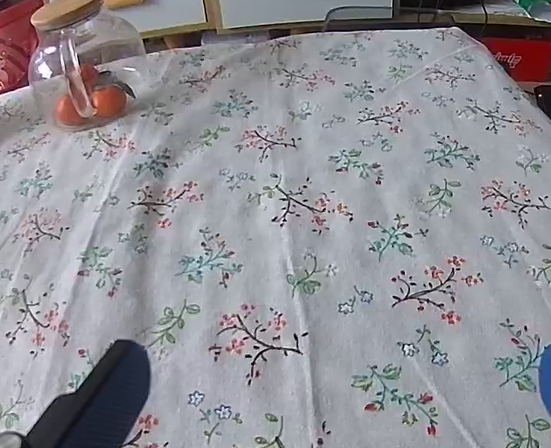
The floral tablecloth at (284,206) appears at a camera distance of 345 mm.
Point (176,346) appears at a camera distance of 272 mm.
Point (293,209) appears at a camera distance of 342 mm.
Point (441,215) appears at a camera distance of 320 mm.
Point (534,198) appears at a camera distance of 319 mm.
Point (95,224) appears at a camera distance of 351 mm.
